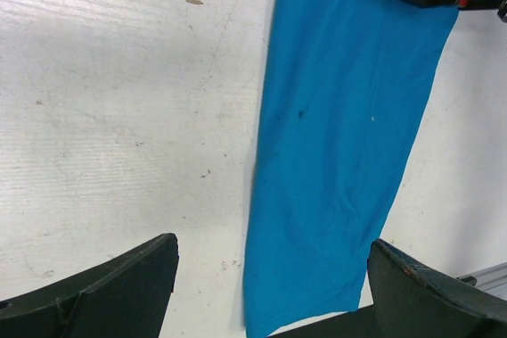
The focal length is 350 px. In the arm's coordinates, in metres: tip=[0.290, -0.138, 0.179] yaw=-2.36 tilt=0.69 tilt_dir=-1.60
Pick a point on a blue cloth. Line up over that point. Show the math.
Blue cloth: at (355, 53)
Going straight down, the gripper lands at: (171, 150)
Error right in the picture: about 0.177 m
Error up in the picture: about 0.071 m
Picture right, in the arm's axes = (cos(yaw), sin(yaw)) = (cos(-2.36), sin(-2.36)) = (-0.710, -0.704)
Picture up, in the arm's axes = (-sin(yaw), cos(yaw)) = (0.704, -0.710)
Move = error right * picture right + error up * picture up = 0.177 * (-0.710, -0.704) + 0.071 * (0.704, -0.710) = (-0.076, -0.175) m
New position = tip + move = (0.290, -0.138) + (-0.076, -0.175) = (0.214, -0.313) m
Length of the move = sqrt((-0.076)^2 + (-0.175)^2) = 0.191 m
Lined up already (within 0.02 m)? 0.191 >= 0.02, so no
